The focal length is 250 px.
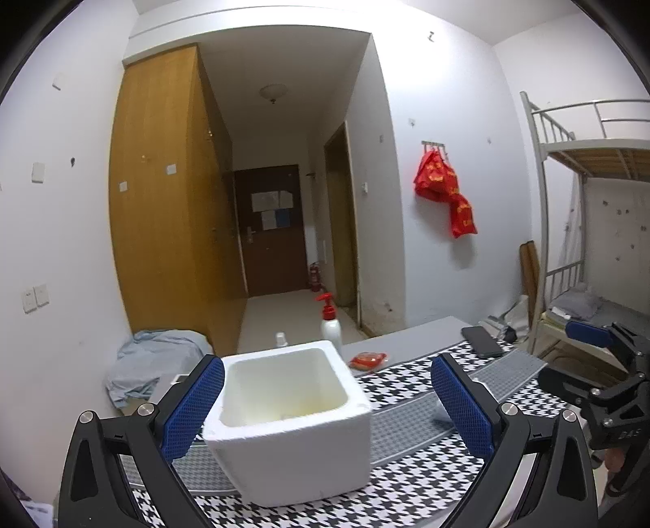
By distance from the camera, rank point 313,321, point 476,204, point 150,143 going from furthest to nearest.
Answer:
1. point 313,321
2. point 476,204
3. point 150,143

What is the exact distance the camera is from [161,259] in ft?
4.14

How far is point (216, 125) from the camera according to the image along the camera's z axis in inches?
79.99

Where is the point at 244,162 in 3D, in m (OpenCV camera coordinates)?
(-1.306, -1.915, 3.499)

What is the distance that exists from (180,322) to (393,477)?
1.50m

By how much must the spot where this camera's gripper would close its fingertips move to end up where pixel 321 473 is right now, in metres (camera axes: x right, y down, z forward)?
(-0.006, 0.185, 0.097)

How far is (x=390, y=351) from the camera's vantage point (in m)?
0.63

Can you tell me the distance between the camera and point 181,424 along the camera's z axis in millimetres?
66

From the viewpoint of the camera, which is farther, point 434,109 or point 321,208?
point 321,208

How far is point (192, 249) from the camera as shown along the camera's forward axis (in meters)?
1.31

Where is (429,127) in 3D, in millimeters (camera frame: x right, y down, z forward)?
(704, -1067, 1372)

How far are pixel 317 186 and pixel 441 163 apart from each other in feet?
7.60

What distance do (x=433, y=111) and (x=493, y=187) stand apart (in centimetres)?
78.5

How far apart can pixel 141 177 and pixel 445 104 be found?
214.4cm

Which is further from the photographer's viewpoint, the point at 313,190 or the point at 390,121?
the point at 313,190

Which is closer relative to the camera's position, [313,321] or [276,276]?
[313,321]

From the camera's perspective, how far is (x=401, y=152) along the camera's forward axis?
1.37m

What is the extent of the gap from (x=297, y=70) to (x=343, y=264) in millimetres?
2263

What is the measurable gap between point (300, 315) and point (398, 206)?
193.3cm

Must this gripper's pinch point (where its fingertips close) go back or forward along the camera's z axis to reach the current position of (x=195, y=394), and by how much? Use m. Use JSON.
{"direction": "back", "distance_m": 0.051}

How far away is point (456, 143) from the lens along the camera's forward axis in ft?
4.75

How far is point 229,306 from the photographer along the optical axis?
2287 millimetres

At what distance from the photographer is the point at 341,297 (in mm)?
3144

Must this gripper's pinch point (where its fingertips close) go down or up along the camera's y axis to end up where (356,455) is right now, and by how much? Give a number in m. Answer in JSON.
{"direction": "down", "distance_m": 0.160}

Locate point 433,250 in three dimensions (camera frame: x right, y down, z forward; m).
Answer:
(0.709, -0.213, 1.558)

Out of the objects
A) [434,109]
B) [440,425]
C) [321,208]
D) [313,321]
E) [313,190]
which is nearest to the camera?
[440,425]

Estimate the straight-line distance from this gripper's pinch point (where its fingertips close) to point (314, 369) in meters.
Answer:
0.26
